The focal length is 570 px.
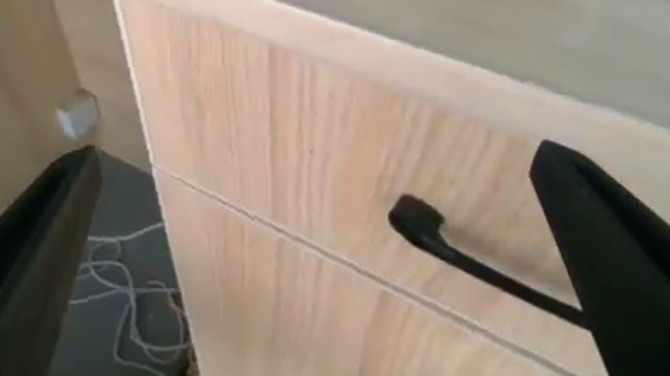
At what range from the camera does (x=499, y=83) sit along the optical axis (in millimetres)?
183

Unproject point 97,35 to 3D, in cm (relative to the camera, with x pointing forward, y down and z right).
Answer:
(103.2, -29.2, -45.3)

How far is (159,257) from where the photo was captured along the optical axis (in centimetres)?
113.7

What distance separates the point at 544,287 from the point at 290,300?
0.572 ft

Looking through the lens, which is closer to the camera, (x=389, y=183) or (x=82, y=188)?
(x=82, y=188)

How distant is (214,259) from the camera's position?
385 mm

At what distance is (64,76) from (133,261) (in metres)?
0.422

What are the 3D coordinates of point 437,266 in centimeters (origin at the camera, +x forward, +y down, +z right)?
(26.4, 3.6, 4.6)

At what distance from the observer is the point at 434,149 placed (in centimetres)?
21.8

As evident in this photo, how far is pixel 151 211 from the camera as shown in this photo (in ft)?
3.929

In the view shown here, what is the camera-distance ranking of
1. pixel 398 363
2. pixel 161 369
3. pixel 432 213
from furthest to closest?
pixel 161 369
pixel 398 363
pixel 432 213

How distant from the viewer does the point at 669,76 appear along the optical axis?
0.185m

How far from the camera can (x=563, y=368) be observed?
26.8 cm

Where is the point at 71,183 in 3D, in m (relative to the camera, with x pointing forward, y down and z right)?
(0.103, -0.001, -0.050)

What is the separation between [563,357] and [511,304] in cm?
3.6

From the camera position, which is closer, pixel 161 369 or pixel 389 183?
pixel 389 183

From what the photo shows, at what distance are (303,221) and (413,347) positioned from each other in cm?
9.9

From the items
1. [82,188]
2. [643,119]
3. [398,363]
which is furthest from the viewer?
[398,363]

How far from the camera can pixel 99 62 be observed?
3.570 ft

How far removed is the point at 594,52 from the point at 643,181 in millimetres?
44

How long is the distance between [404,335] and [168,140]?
172 mm

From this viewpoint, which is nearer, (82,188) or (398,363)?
(82,188)

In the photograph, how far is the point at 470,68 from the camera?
0.184 m
